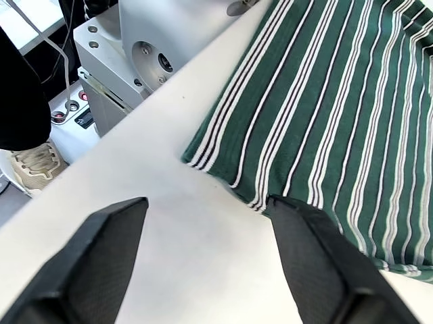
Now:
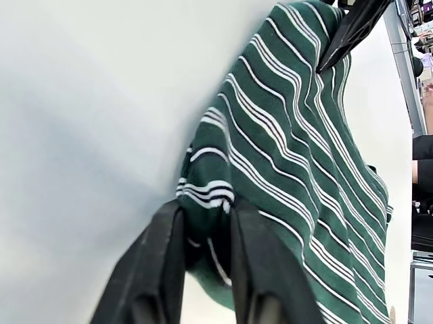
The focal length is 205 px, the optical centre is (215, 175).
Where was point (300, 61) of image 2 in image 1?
moved
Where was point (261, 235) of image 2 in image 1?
on the gripper
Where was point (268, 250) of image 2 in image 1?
on the gripper
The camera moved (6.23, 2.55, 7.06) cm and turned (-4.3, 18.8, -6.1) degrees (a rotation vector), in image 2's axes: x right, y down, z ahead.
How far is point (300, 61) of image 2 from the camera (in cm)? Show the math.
Match in image 1: it moved, so can't triangulate
Depth ≈ 14.5 cm
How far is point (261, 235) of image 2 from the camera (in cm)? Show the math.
Match in image 1: it moves with the camera, so can't triangulate
Depth ≈ 6.7 cm
